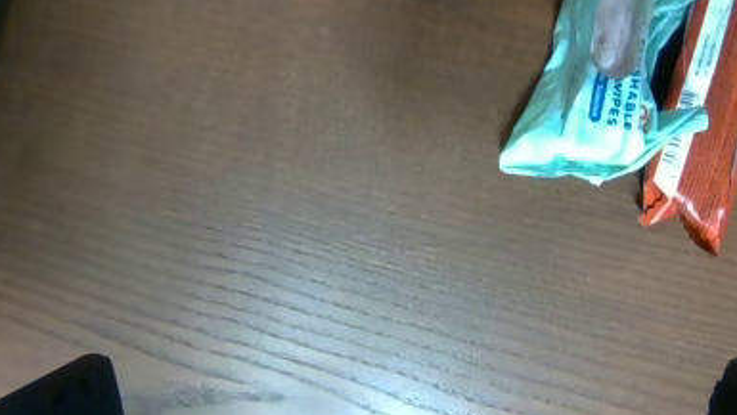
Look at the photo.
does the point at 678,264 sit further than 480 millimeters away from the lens nope
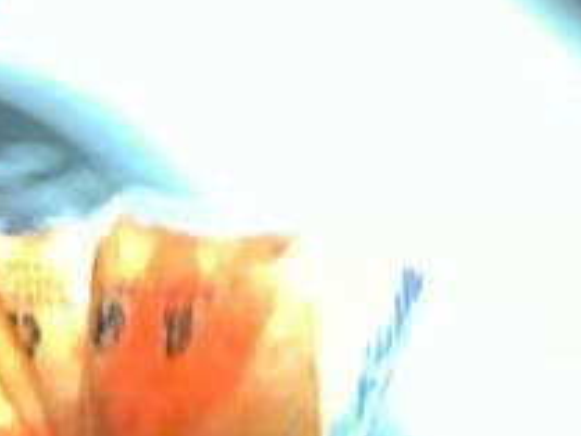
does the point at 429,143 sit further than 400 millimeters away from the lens yep
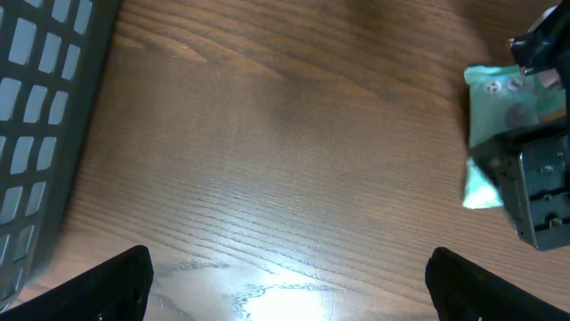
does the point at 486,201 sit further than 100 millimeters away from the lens yep
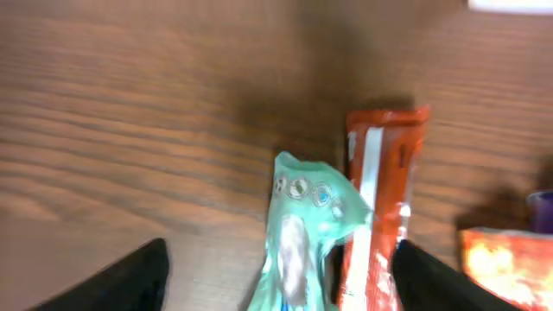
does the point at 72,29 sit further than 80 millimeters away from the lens yep
